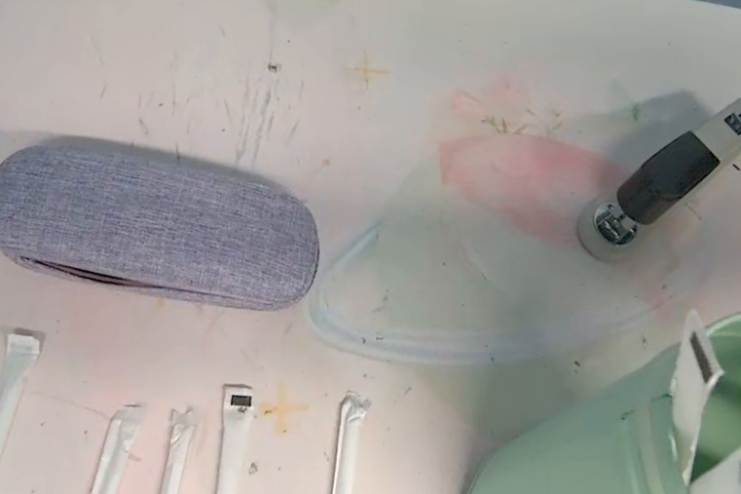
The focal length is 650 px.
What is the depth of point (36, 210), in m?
0.309
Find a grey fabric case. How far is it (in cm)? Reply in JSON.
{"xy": [112, 213], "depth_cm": 31.3}
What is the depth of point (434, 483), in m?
0.326
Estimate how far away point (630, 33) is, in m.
0.493
